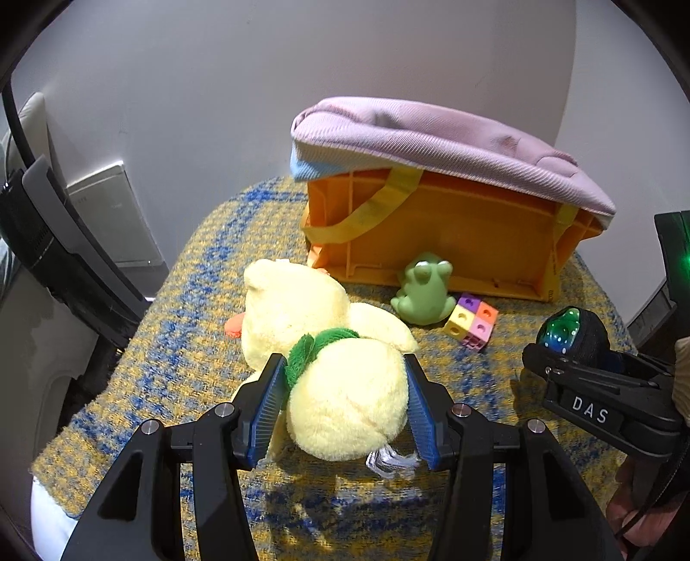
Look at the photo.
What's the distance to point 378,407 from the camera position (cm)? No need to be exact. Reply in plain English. From the viewpoint of this photo, point 378,407 is 9 cm away.
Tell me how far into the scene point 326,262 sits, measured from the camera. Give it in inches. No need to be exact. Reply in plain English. The range from the camera to point 326,262 is 10 in.
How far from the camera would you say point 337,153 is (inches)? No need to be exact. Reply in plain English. The distance between the lens and point 337,153 is 6 in.
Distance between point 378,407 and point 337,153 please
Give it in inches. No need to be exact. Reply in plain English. From point 378,407 to point 337,153 it is 6 in.
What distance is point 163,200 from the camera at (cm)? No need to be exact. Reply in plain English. From the lens, point 163,200 is about 47 cm away.
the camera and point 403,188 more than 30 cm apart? No
